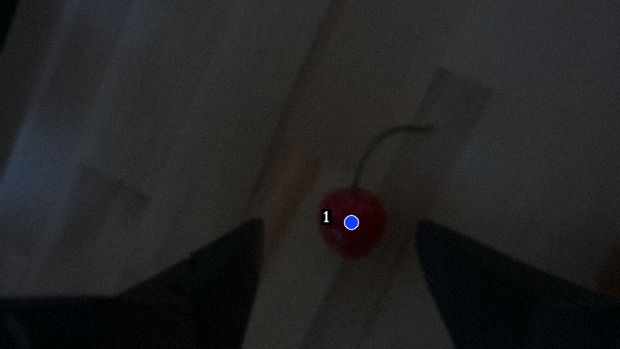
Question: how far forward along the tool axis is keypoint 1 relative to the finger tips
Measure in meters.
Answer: approximately 0.010 m

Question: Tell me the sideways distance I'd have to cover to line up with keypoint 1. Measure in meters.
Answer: right by 0.005 m

